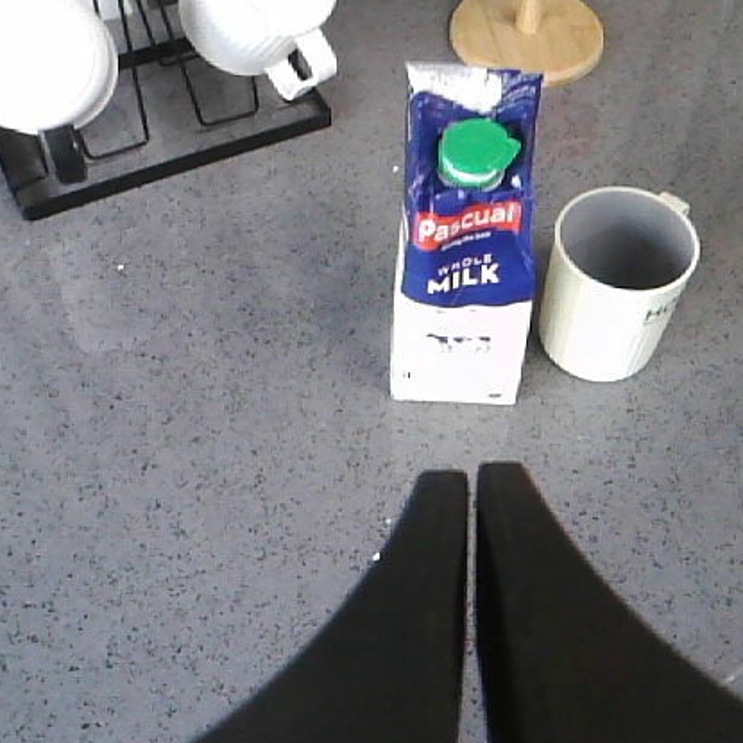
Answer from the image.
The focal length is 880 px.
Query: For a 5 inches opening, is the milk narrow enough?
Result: yes
